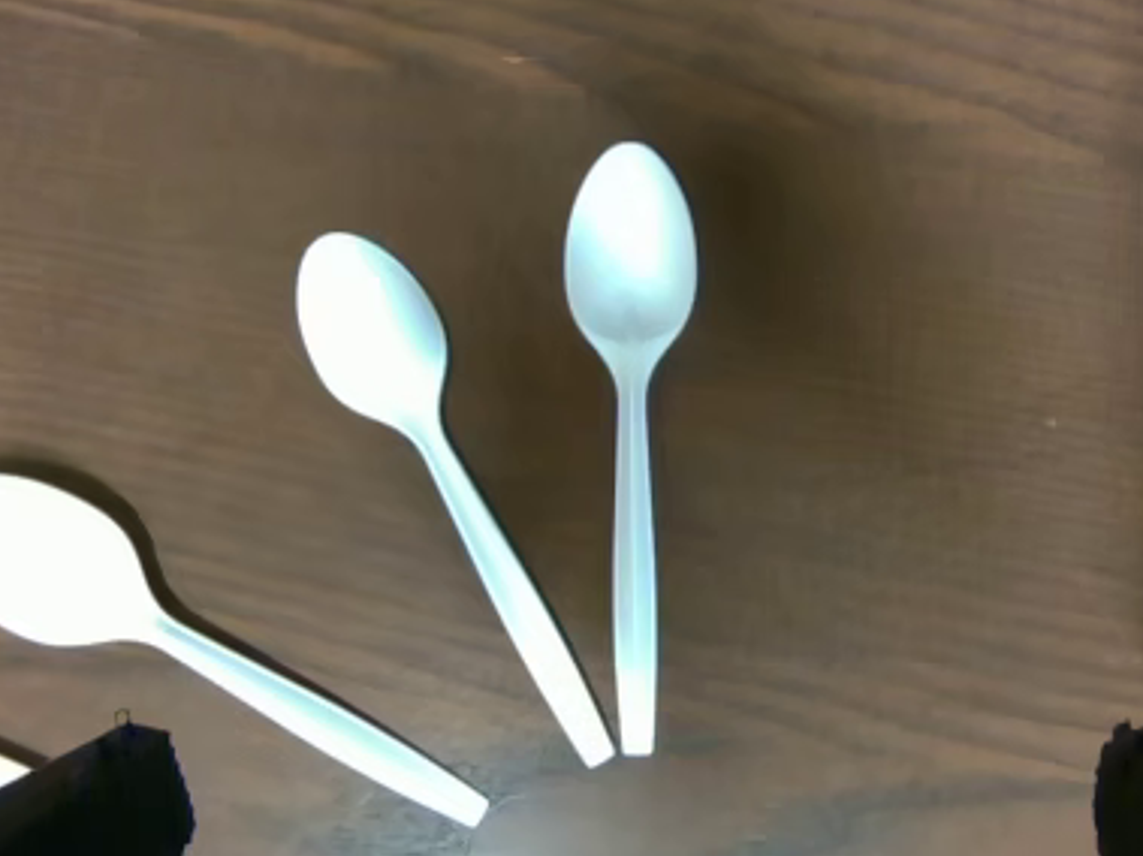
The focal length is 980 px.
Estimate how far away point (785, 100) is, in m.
0.299
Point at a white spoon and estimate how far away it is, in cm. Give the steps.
Pixel: (631, 233)
Edge pixels: (630, 143), (630, 752)
Size in pixels = 752 - 143 = 609 px
Actual size ≈ 17.0 cm
Depth = focal length · actual size / size in pixels = 980 · 17.0 / 609 = 27.4 cm
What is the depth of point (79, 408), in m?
0.274
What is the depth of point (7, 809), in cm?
7.4
